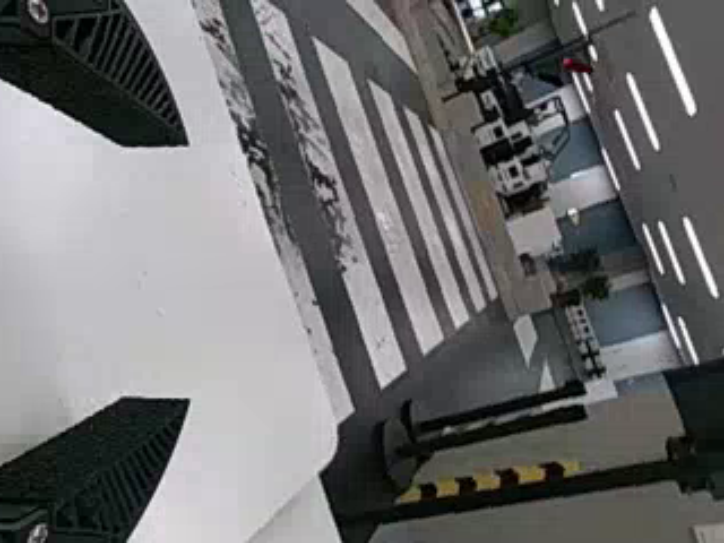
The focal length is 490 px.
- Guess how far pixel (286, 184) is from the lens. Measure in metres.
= 2.30
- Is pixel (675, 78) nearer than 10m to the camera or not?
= Yes.
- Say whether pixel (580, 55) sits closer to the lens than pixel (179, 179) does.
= No.
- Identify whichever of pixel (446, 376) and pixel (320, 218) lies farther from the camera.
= pixel (446, 376)
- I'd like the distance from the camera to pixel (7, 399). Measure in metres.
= 0.30
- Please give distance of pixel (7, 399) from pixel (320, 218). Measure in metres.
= 2.23
